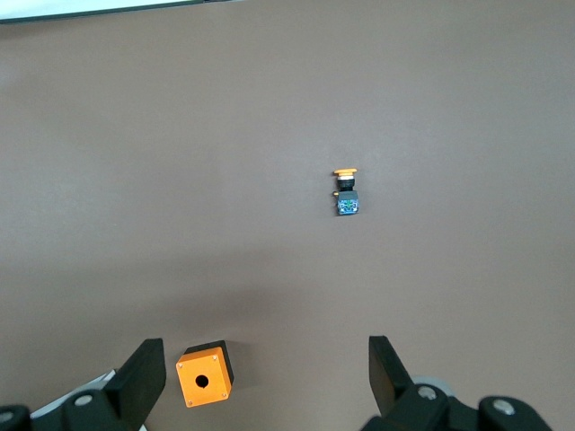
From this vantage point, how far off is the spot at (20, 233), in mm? 620 mm
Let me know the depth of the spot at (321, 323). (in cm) 62.1 cm
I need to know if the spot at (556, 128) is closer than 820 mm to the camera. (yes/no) yes
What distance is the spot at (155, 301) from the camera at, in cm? 62.3 cm
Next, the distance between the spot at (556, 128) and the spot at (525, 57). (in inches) 5.3 in
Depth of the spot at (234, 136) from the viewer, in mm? 608 mm
